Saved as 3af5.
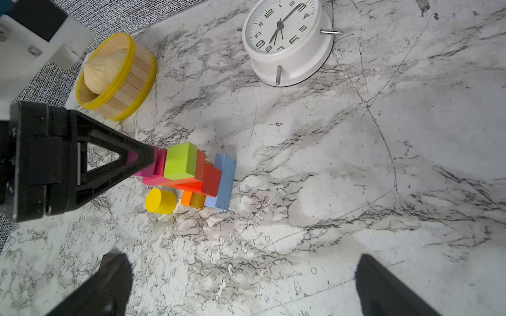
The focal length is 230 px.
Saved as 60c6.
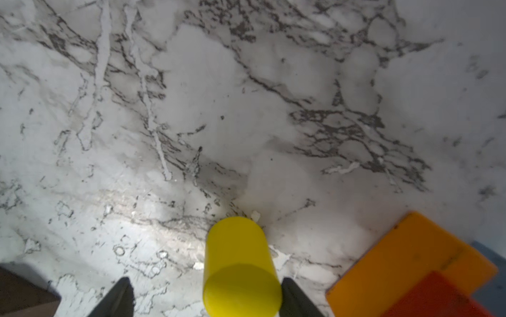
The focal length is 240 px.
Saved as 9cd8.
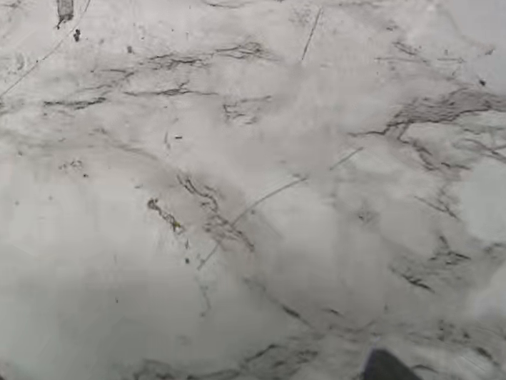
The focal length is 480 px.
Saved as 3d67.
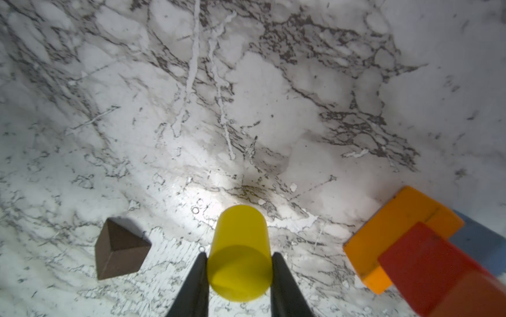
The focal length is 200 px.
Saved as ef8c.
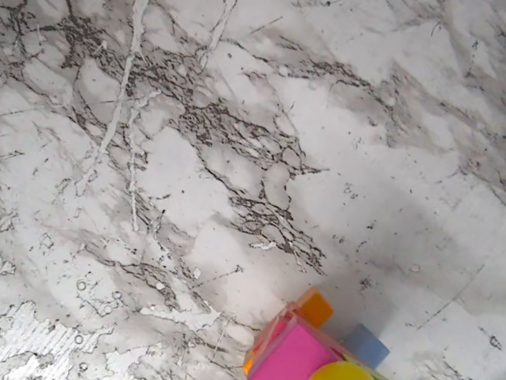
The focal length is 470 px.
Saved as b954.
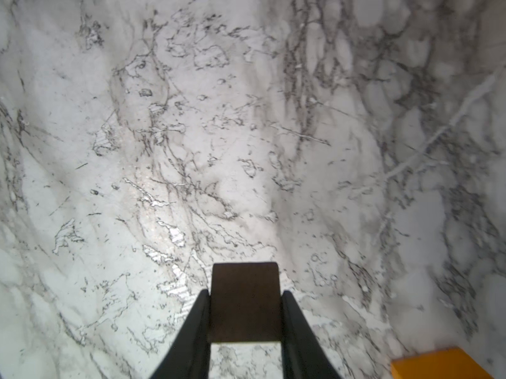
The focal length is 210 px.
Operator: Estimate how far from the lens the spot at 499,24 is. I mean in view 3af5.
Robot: The spot at 499,24 sits about 0.215 meters away.
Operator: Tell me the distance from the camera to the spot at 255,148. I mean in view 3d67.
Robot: 0.127 meters, roughly.
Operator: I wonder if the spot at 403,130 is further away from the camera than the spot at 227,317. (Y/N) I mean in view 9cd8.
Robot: Y
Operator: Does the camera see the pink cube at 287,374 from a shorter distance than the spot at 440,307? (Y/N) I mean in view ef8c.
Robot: Y
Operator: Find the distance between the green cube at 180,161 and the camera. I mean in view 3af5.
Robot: About 0.227 meters from the camera.
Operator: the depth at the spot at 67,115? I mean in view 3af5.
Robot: It's 0.155 meters away.
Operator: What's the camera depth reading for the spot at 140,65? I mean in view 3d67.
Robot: It's about 0.114 meters away.
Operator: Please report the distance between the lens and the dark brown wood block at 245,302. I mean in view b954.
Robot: Estimated at 0.088 meters.
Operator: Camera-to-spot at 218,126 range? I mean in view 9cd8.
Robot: It's about 0.233 meters away.
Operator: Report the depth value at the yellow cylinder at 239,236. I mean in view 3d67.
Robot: It's about 0.088 meters away.
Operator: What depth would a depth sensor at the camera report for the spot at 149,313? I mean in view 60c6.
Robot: It's roughly 0.125 meters from the lens.
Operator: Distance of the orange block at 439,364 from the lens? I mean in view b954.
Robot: Close to 0.173 meters.
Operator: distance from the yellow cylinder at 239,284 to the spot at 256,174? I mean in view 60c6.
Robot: Roughly 0.043 meters.
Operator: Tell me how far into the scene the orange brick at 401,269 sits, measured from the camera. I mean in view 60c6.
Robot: 0.111 meters.
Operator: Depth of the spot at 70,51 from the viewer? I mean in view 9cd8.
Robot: Maybe 0.232 meters.
